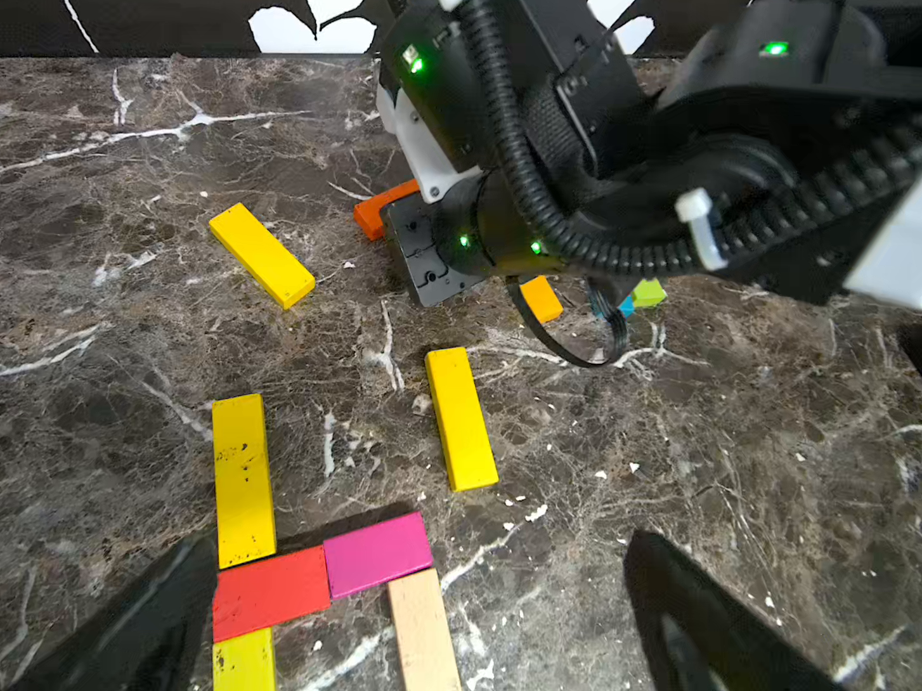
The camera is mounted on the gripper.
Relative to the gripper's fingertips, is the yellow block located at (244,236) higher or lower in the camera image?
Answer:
higher
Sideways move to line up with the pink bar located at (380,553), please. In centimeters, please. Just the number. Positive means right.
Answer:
-1.9
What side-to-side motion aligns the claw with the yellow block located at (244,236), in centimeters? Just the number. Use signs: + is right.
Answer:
-13.1
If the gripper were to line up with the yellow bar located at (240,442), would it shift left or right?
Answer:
left
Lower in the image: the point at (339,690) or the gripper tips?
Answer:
the point at (339,690)
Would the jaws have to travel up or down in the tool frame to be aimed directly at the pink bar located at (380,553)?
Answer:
down
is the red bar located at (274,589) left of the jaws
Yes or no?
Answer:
yes
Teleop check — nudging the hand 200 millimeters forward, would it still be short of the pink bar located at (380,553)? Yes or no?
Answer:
no
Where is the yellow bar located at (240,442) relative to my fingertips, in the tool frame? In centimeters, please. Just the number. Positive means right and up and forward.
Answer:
[-10.6, -9.8, 13.8]
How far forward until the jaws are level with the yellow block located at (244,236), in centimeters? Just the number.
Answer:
25.7
